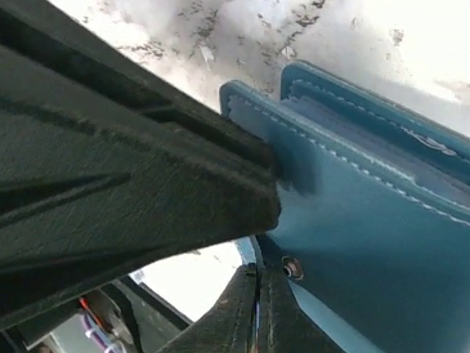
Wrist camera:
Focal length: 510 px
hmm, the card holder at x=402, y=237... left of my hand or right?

right

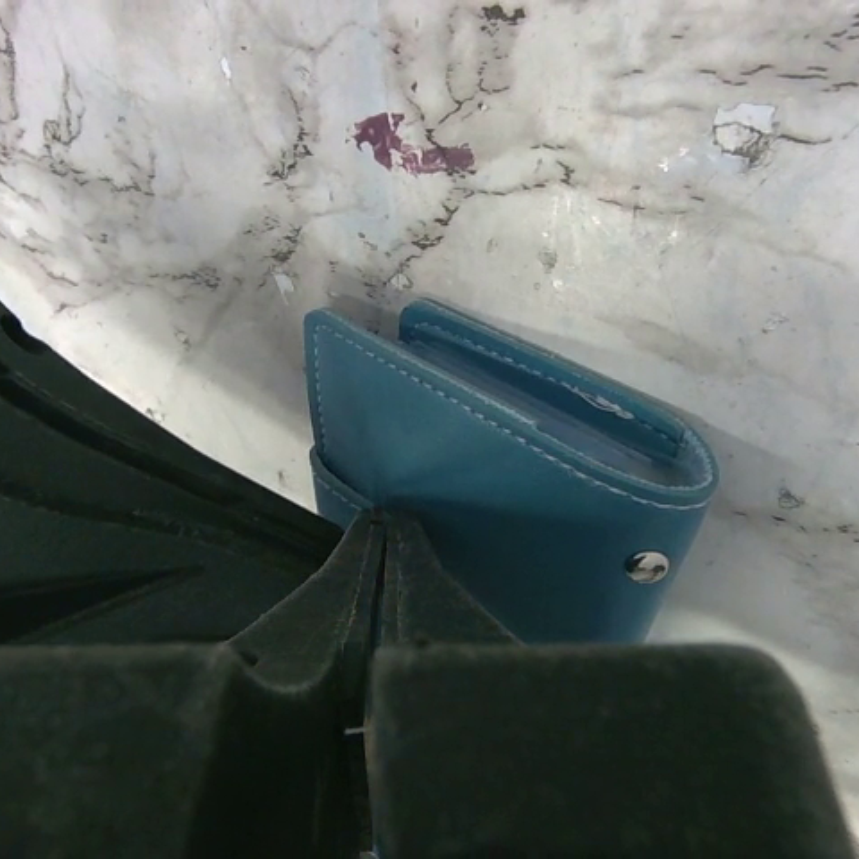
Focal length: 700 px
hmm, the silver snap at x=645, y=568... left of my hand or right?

right

